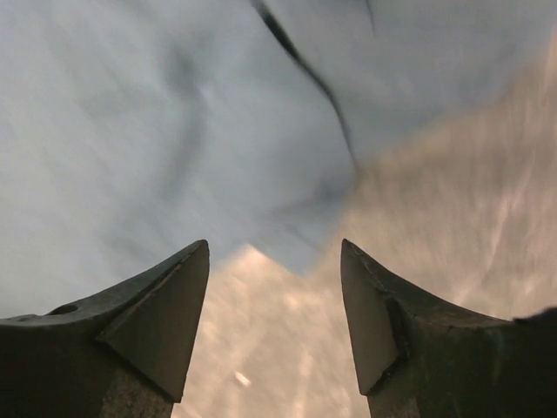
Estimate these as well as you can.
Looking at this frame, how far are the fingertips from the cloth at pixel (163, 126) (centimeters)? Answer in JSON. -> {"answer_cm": 11.7}
